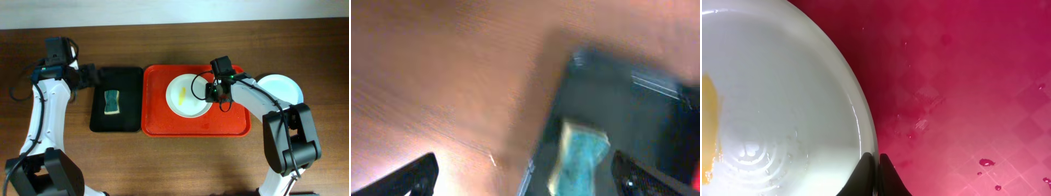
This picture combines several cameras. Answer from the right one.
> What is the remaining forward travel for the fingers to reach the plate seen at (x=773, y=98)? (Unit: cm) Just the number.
2.7
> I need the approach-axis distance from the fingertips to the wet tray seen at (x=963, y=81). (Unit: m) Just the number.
0.019
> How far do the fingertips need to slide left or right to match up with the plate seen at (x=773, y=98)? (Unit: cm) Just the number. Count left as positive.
6.3
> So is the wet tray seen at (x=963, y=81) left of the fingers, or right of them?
right
